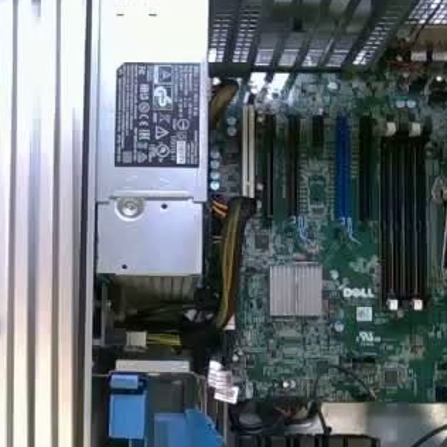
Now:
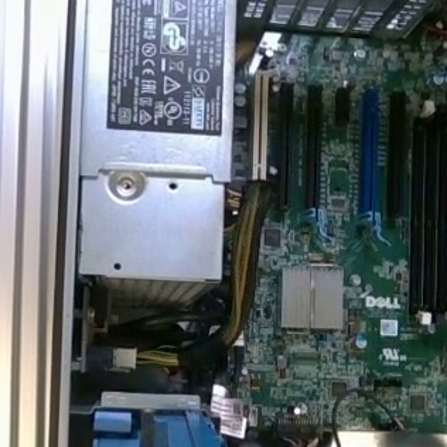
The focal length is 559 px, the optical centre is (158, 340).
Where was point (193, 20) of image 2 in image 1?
[176, 84]
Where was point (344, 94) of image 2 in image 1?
[319, 120]
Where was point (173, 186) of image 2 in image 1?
[164, 206]
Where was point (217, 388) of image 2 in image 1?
[213, 363]
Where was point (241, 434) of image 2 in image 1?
[233, 400]
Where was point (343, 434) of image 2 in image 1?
[326, 405]
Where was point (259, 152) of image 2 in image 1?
[247, 172]
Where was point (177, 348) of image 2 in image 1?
[180, 331]
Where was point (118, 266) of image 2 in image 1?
[125, 267]
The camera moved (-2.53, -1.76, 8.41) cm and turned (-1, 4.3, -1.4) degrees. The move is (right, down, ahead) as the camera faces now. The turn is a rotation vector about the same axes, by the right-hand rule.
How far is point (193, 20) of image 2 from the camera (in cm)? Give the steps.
Same point in image 1: (176, 84)
Lens distortion: small
Corrected for the turn = (176, 84) rotated by (1, -4.3, 1.4) degrees = (140, 72)
Parallax in x = 140 - 193 = -53 px
Pixels from centre = 140 - 158 = -18 px
Depth = (focal length * move right - pixels from centre * move ahead) / parallax = (559 * (-2.53) - (-18) * 8.41) / (-53) = (-1414.27 - (-151.38)) / (-53) = -1262.89 / (-53) = 23.8 cm
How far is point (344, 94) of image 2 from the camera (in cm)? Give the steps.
Same point in image 1: (319, 120)
Lens distortion: small
Corrected for the turn = (319, 120) rotated by (1, -4.3, 1.4) degrees = (281, 116)
Parallax in x = 281 - 344 = -63 px
Pixels from centre = 281 - 158 = 123 px
Depth = (focal length * move right - pixels from centre * move ahead) / parallax = (559 * (-2.53) - 123 * 8.41) / (-63) = (-1414.27 - 1034.43) / (-63) = -2448.7 / (-63) = 38.9 cm
